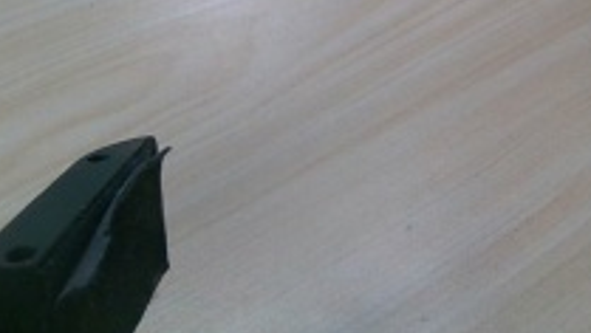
From the viewpoint of this photo, pixel <52, 331> is 68 millimeters away.
In camera coordinates, pixel <188, 136> has a depth of 181 millimeters.
The distance between the camera and pixel <66, 218> comes out to 75 millimeters.
Pixel <533, 131> lies at roughly 177 millimeters from the camera.
The distance between the lens and pixel <583, 63> is 191 millimeters.
The 3D distance between pixel <583, 63> and pixel <52, 331> comes to 178 millimeters.
The z-distance from the camera to pixel <530, 55> is 194 millimeters.
The depth at pixel <182, 150> is 179 millimeters.
